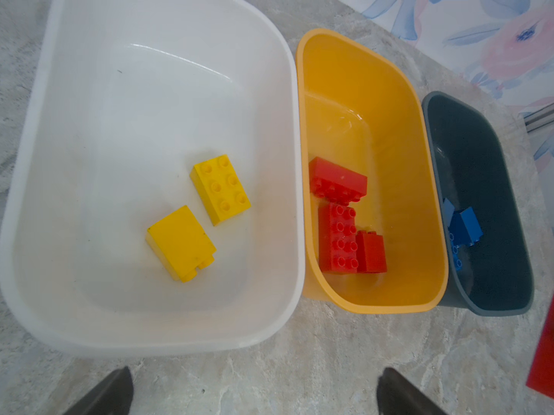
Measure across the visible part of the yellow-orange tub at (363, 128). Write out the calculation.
Physical size ≈ 24.5 cm
Opposite edges: (368, 49), (376, 313)
Size in pixels = √((376 − 368)² + (313 − 49)²) = 264 px
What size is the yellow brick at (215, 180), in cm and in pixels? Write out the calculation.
Physical size ≈ 4.7 cm
Opposite edges: (206, 161), (232, 216)
Size in pixels = √((232 − 206)² + (216 − 161)²) = 61 px
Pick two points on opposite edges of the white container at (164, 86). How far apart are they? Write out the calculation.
Physical size ≈ 16.4 cm
Opposite edges: (13, 178), (301, 178)
Size in pixels = 301 − 13 = 288 px
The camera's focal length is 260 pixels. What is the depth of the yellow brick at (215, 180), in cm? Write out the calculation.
Depth = focal length × physical size ÷ size in pixels = 260 × 4.7 ÷ 61 = 20.0 cm
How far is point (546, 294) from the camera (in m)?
0.46
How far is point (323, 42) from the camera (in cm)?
24.6
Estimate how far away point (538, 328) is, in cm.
42.1
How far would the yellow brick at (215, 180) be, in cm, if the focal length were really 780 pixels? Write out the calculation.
Depth = focal length × physical size ÷ size in pixels = 780 × 4.7 ÷ 61 = 60.1 cm
